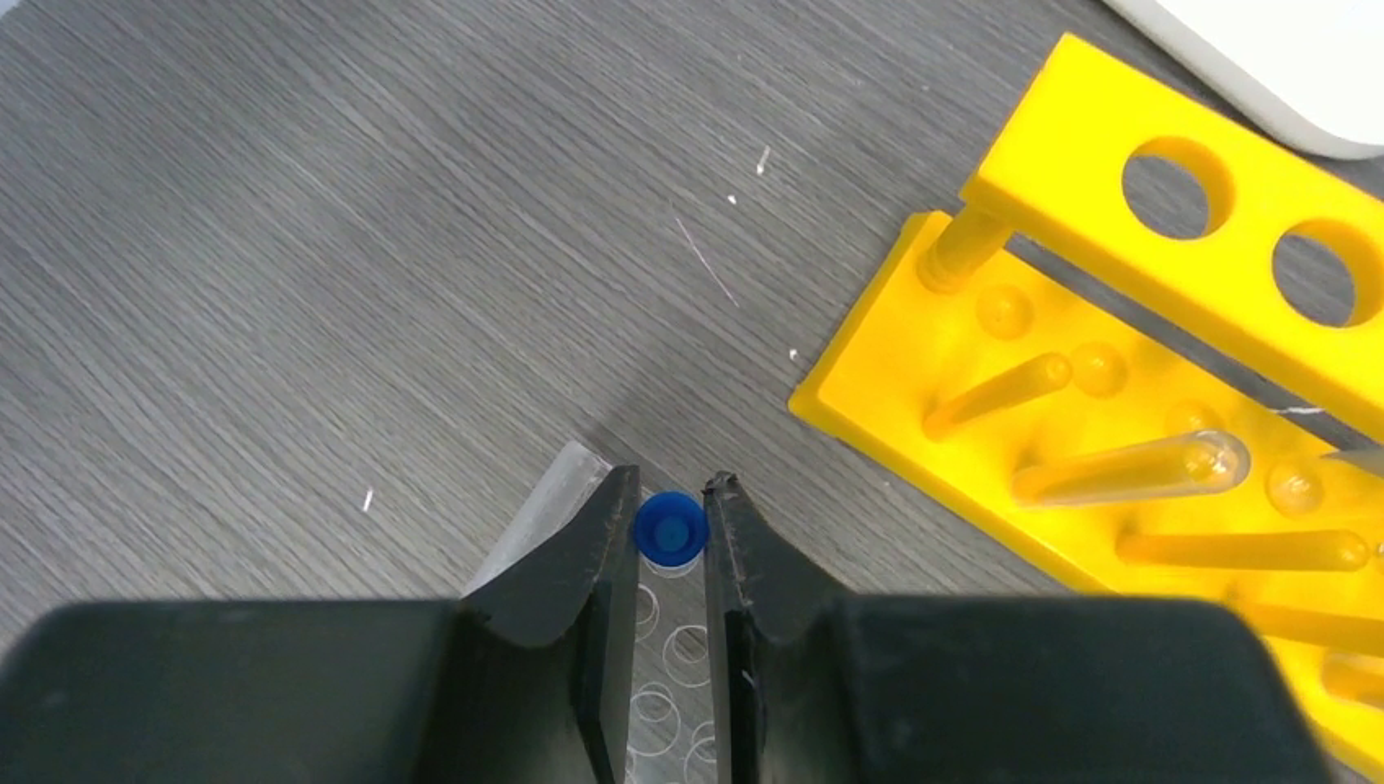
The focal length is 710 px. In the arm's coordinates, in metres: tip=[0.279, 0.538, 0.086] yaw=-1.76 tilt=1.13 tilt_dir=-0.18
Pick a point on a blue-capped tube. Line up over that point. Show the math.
Blue-capped tube: pixel (668, 526)
Spot straight below the gripper: (674, 517)
Offset right in the image ≈ 0.000 m
Offset up in the image ≈ -0.011 m
Image right, in the arm's axes = (cos(yaw), sin(yaw)) = (cos(-1.76), sin(-1.76)) = (-0.188, -0.982)
Image up, in the arm's axes = (-sin(yaw), cos(yaw)) = (0.982, -0.188)
Move = offset right * image right + offset up * image up = 0.000 * (-0.188, -0.982) + (-0.011) * (0.982, -0.188) = (-0.011, 0.002) m
Target = tip + move = (0.279, 0.538) + (-0.011, 0.002) = (0.268, 0.540) m
Distance to move = sqrt((-0.011)^2 + 0.002^2) = 0.011 m
Lined up before moving (within 0.02 m)? 0.011 < 0.02, so yes
